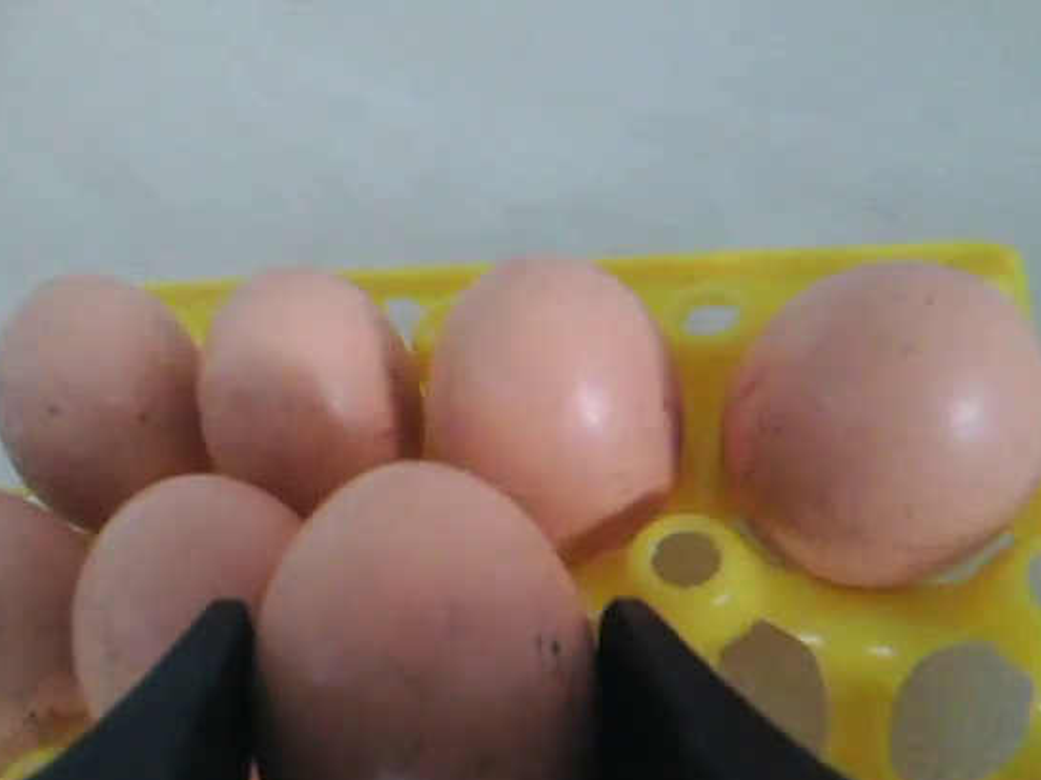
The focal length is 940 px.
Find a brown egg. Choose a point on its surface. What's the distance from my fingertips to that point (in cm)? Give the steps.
Where the fingertips would meet: pixel (427, 668), depth ≈ 12.0 cm
Brown egg: pixel (428, 672), depth ≈ 9.6 cm
Forward = object depth - fingertip depth = 9.6 - 12.0 = -2.4 cm
Right of the fingertips ≈ 0.0 cm
Down from the fingertips ≈ -0.6 cm
Total distance = √(forward² + right² + down²) = √((-2.4)² + 0.0² + (-0.6)²) = 2.5 cm
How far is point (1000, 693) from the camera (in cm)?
12.3
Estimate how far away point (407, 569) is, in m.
0.101
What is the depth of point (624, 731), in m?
0.104
